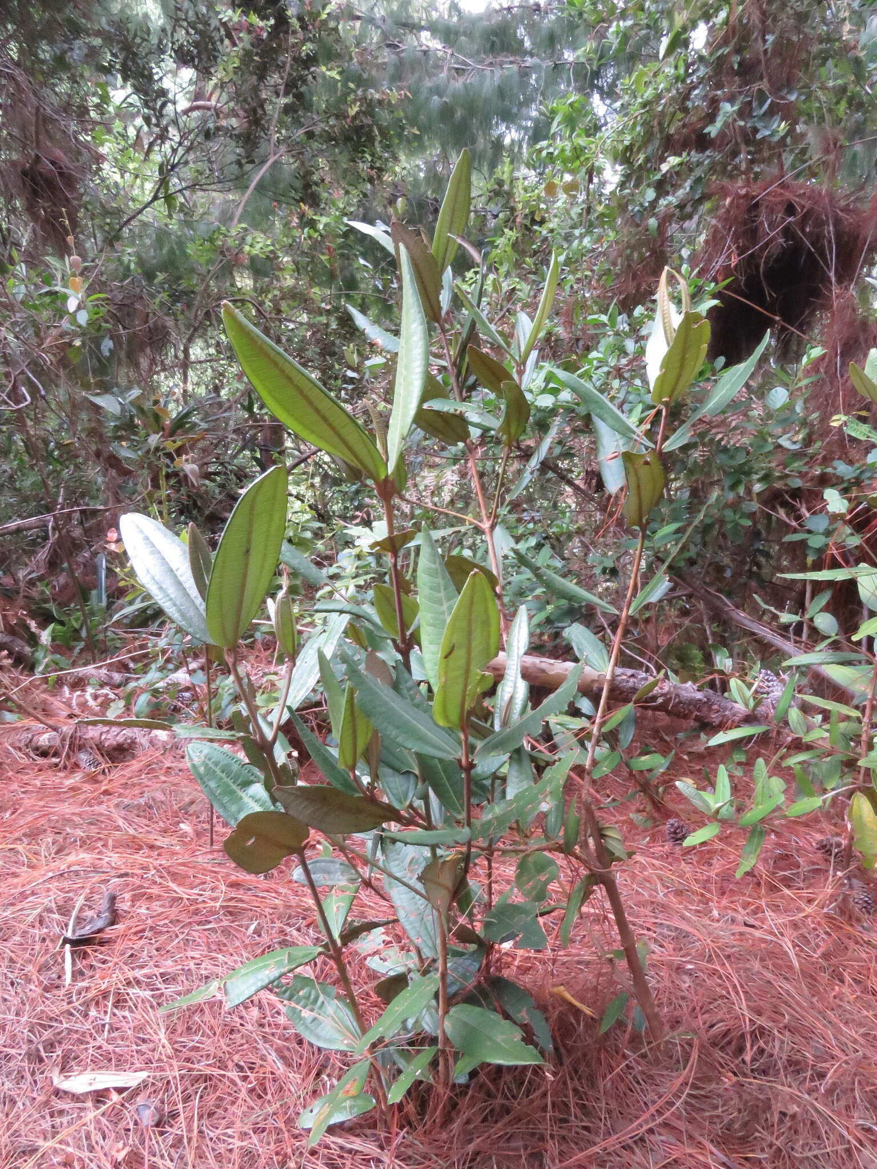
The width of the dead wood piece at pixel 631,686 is 5.6 centimetres.
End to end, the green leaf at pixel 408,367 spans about 16.5 centimetres.
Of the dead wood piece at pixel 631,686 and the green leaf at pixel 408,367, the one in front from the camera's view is the green leaf.
